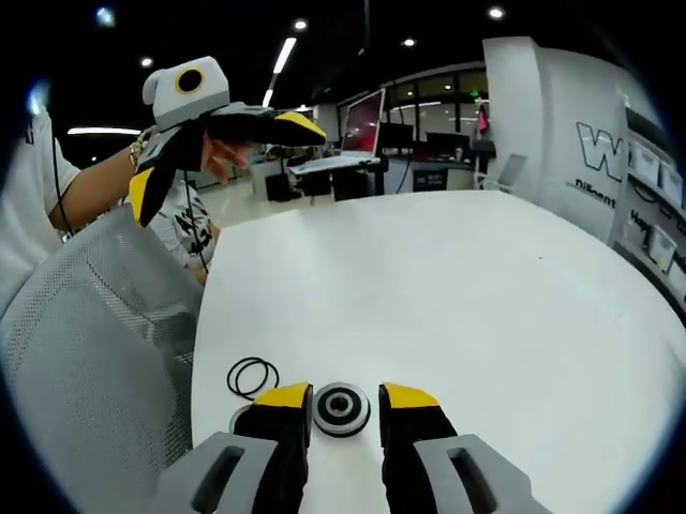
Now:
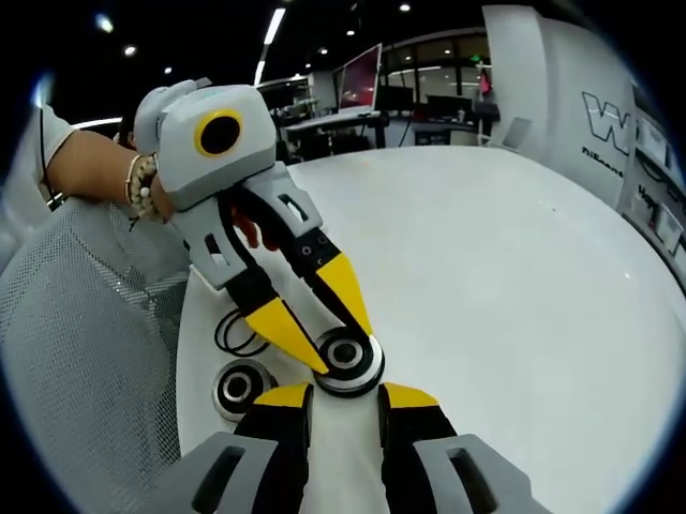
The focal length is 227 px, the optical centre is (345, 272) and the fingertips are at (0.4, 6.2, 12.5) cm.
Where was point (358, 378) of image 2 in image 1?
[349, 423]
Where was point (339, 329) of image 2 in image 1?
[334, 385]
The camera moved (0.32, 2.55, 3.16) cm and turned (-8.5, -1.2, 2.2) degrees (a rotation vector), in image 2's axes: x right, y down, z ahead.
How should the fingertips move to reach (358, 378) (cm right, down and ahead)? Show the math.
In image 1: (349, 423)
Lens distortion: too large to triangulate
Depth by eye ≈ 11.0 cm
Right of the camera ≈ 0.7 cm
Down from the camera ≈ 5.6 cm
Offset = (right, down, depth) - fingertips = (0.7, 5.6, 11.0) - (0.4, 6.2, 12.5) = (0.3, -0.6, -1.5) cm
Would closing now pinch that exact spot? yes
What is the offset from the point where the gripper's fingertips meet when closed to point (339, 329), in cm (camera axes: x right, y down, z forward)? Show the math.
In image 1: (334, 385)
Lens distortion: too large to triangulate
Depth by eye ≈ 13.4 cm
Right of the camera = (x - centre x) · depth / focal length = (339 - 345) · 13.4 / 227 = -0.4 cm
Down from the camera = (y - centre y) · depth / focal length = (329 - 272) · 13.4 / 227 = 3.4 cm
Offset = (right, down, depth) - fingertips = (-0.4, 3.4, 13.4) - (0.4, 6.2, 12.5) = (-0.8, -2.8, 0.9) cm
Would closing now pinch that exact spot? no
